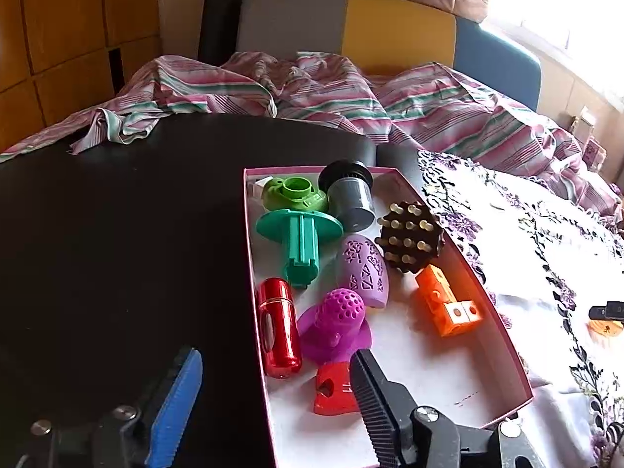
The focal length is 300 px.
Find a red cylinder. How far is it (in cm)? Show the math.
Pixel: (281, 354)
Opposite edges: (258, 330), (296, 325)
Apparent span = sqrt((296 - 258)^2 + (330 - 325)^2) = 38 px
True span ≈ 2.5 cm
Distance = focal length * true span / apparent span = 300 * 2.5 / 38 = 19.7 cm
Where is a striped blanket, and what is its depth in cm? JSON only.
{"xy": [431, 107], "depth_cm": 61.4}
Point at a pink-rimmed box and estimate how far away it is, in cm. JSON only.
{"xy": [472, 376], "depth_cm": 19.1}
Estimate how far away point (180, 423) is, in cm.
8.9
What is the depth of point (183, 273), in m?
0.265
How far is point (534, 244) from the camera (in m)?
0.322
